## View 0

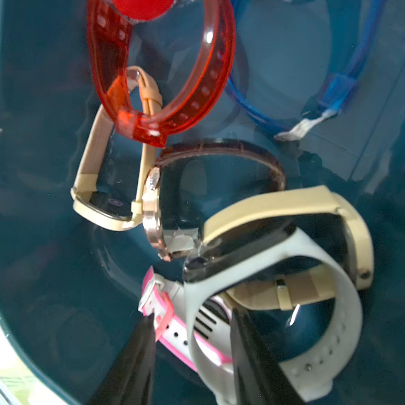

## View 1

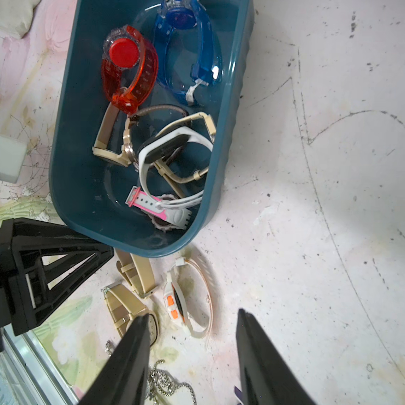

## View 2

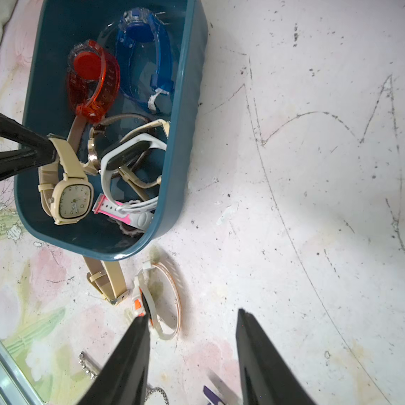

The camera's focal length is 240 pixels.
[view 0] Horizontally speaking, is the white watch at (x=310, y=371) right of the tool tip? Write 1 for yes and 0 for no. 1
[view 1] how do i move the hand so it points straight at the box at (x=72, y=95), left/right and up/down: 11.6 cm left, 6.4 cm up
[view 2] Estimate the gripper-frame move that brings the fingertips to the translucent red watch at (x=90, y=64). 10.6 cm left, 8.9 cm up, 21.4 cm forward
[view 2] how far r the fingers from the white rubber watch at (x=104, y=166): about 14.8 cm
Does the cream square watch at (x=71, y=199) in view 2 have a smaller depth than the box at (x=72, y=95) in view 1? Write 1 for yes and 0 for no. 1
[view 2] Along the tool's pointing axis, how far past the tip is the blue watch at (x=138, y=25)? about 20.3 cm
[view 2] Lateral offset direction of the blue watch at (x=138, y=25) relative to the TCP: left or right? left
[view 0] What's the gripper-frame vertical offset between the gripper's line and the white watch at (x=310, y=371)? 1.7 cm down
